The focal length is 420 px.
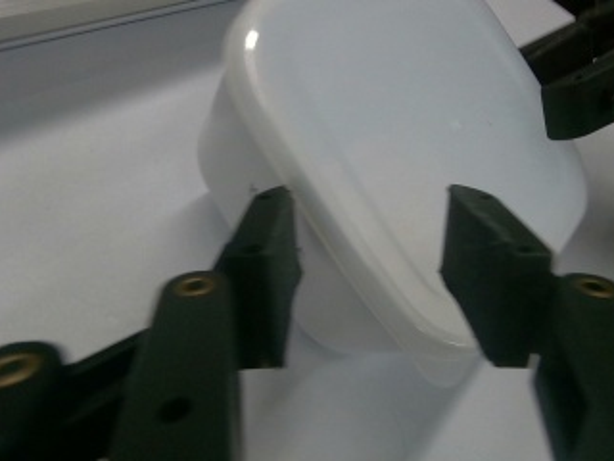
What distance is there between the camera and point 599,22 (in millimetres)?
169

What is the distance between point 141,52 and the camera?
207mm

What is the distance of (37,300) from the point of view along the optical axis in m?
0.14

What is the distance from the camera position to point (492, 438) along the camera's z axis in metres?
0.15

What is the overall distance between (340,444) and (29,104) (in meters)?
0.17

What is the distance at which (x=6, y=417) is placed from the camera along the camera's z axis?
0.177ft

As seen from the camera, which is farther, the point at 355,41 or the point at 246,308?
the point at 355,41

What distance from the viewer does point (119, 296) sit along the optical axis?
14.5 cm

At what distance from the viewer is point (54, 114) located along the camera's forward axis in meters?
0.18

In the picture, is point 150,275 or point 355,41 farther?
point 150,275

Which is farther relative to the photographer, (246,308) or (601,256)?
(601,256)

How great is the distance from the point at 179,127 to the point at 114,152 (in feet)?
0.10

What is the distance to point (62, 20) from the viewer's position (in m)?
0.19

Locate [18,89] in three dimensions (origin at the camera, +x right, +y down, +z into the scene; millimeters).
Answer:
(-115, -57, 177)

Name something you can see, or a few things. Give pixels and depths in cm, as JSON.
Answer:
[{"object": "container", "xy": [398, 145], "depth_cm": 11.9}]

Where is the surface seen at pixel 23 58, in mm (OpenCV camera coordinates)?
(-119, -73, 186)

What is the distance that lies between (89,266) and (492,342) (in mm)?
131

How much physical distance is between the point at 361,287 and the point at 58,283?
10.2cm
